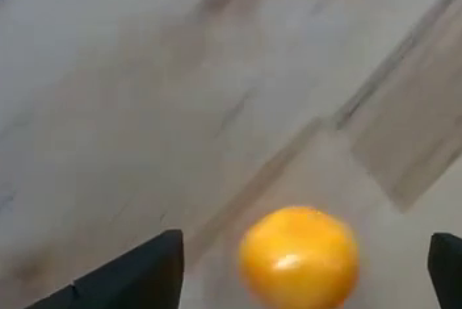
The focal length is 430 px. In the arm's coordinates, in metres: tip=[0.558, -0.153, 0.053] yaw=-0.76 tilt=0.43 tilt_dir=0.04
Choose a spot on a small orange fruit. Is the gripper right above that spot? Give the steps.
Small orange fruit: at (297, 263)
Where the gripper would land: (307, 255)
Error right in the image ≈ -0.006 m
Error up in the image ≈ 0.000 m
Image right, in the arm's axes = (cos(yaw), sin(yaw)) = (cos(-0.76), sin(-0.76)) = (0.725, -0.689)
Image up, in the arm's axes = (-sin(yaw), cos(yaw)) = (0.689, 0.725)
Move = error right × image right + error up × image up = -0.006 × (0.725, -0.689) + 0.000 × (0.689, 0.725) = (-0.004, 0.004) m
Target = tip + move = (0.558, -0.153) + (-0.004, 0.004) = (0.554, -0.149) m
Distance to move = √((-0.004)² + 0.004²) = 0.006 m
Lined up (within 0.02 m)? 0.006 < 0.02, so yes
